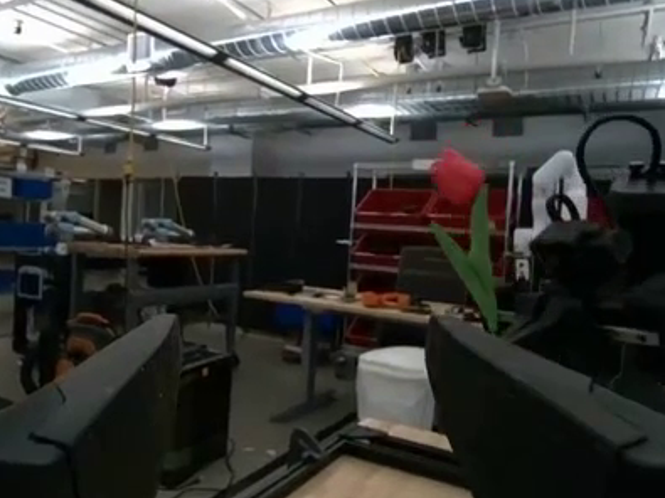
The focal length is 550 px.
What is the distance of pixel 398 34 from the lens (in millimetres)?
4066

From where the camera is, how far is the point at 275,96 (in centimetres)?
536.1

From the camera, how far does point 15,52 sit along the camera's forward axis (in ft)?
16.663

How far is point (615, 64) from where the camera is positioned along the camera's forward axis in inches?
170.03

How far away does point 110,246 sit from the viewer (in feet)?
11.563

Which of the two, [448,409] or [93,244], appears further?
[93,244]

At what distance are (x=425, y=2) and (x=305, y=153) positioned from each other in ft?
6.683

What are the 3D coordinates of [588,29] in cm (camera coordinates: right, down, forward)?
(180.1, -156.3, 408.7)

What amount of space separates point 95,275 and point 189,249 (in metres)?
0.686

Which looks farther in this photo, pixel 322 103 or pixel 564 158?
pixel 322 103

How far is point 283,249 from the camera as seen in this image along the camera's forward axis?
4.752m

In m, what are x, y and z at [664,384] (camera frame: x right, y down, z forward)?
(0.232, 0.095, 0.412)

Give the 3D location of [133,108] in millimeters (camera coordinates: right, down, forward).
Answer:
(-2022, -1434, 5339)

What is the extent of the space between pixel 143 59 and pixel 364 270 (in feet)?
9.094

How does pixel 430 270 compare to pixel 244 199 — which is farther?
pixel 244 199

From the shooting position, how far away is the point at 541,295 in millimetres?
512

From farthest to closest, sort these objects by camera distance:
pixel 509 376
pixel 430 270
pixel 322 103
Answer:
1. pixel 322 103
2. pixel 430 270
3. pixel 509 376

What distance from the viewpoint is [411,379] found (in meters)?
2.397

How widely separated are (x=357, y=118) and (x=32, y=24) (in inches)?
121.81

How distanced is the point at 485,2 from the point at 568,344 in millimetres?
3681

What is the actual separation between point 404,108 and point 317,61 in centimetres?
90.5

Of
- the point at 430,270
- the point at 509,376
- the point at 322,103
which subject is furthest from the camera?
the point at 322,103

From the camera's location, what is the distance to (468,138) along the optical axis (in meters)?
5.200
